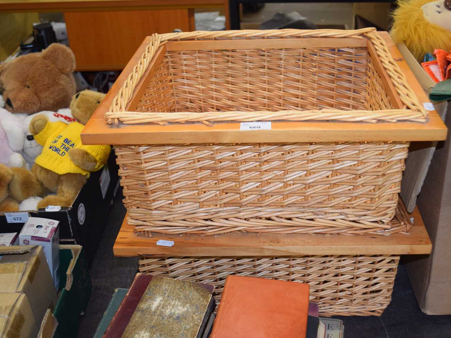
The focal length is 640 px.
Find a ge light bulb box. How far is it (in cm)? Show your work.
Pixel: (45, 240)
Opposite edges: (31, 217), (60, 287)
Size in pixels = sqrt((60 - 31)**2 + (287 - 217)**2) = 76 px
True size ~ 12.0 cm
Depth = focal length * true size / size in pixels = 640 * 12.0 / 76 = 101.1 cm
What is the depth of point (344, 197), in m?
0.89
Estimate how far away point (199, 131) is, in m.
0.81
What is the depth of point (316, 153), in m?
0.84
